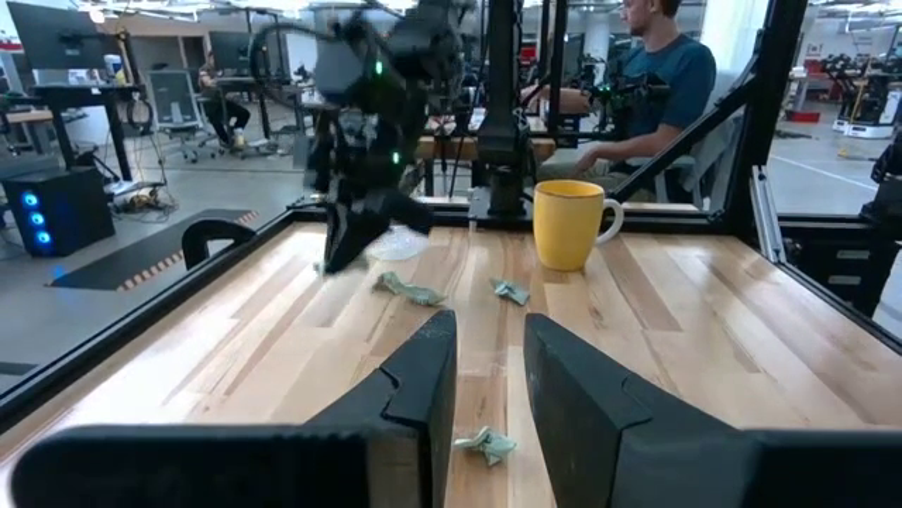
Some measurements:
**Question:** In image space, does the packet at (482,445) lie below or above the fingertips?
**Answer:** Below

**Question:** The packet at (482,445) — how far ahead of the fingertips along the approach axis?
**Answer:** Approx. 6.1 inches

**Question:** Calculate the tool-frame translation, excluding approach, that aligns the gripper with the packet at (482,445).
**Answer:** Right by 0.3 inches, down by 6.9 inches

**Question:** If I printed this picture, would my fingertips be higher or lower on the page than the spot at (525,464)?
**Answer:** Higher

